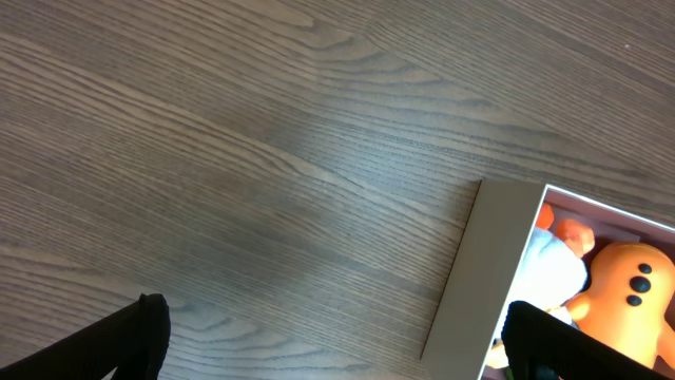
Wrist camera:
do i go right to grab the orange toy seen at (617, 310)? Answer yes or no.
yes
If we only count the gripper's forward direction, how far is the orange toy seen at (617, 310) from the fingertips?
Roughly 153 mm.
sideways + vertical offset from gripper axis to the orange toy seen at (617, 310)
Right 247 mm; down 155 mm.
